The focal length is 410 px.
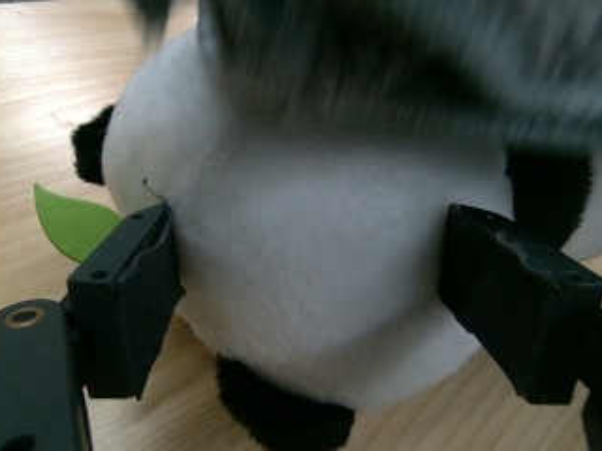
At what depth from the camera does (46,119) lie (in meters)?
0.215

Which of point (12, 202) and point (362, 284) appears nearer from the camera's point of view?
point (362, 284)

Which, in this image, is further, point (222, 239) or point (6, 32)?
point (6, 32)

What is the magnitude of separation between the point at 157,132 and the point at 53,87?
0.631 feet

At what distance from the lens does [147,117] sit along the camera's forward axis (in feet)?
0.312

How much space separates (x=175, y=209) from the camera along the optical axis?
0.307 ft

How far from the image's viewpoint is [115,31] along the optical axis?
0.964ft

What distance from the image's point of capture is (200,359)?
0.507 ft

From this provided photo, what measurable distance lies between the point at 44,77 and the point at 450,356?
0.266 metres

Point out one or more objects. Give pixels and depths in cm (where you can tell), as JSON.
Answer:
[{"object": "plush panda", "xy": [313, 254], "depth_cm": 9.9}, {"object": "green felt leaf", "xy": [72, 220]}]

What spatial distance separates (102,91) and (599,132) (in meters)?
0.253

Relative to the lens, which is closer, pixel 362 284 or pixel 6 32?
pixel 362 284

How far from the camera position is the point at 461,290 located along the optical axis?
0.294 feet

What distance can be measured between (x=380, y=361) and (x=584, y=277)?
5.5 centimetres

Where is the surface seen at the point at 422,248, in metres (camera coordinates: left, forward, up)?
(-0.026, 0.092, -0.005)

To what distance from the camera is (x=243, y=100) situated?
0.097m

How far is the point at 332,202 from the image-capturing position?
98 mm

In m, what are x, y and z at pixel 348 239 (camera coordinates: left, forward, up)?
(-0.011, 0.098, -0.003)
